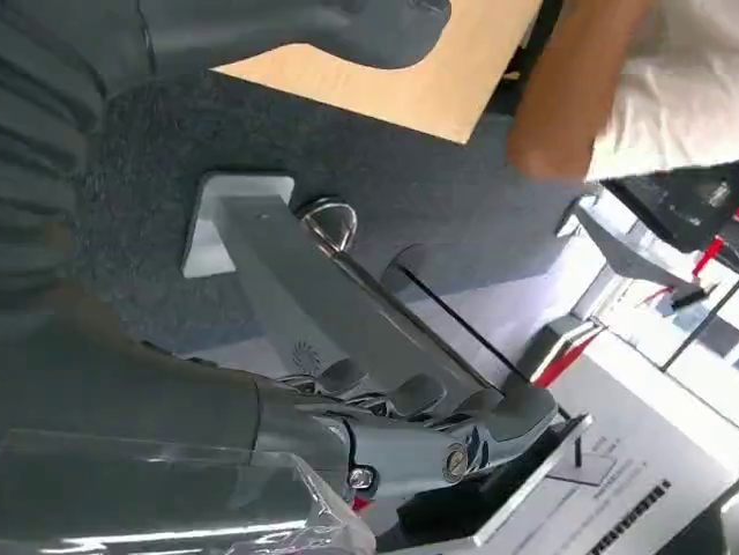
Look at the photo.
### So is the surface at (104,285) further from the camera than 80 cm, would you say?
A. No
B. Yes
B. Yes

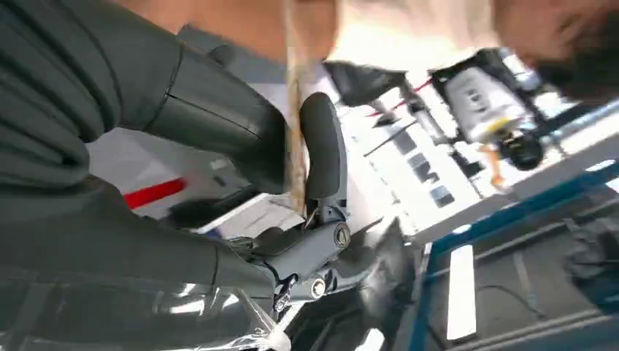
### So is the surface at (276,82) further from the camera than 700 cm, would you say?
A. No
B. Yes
A. No

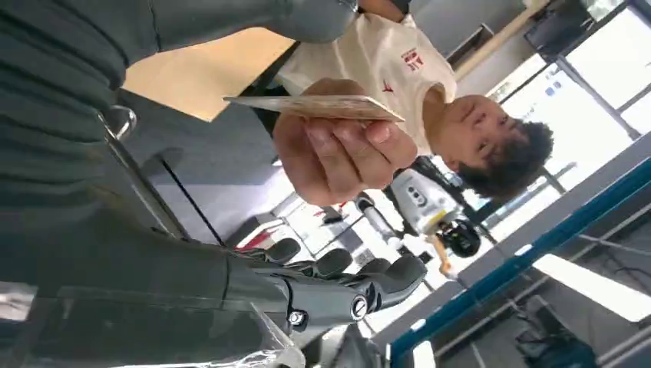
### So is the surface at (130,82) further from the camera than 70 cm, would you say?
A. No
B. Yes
A. No

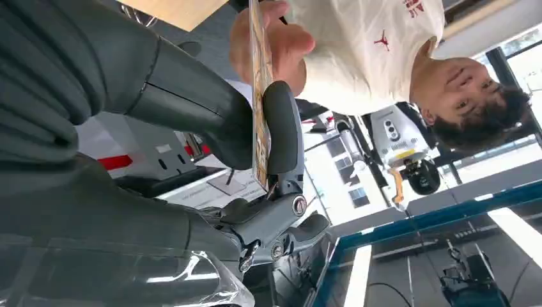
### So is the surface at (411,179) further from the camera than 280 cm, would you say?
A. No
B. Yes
A. No

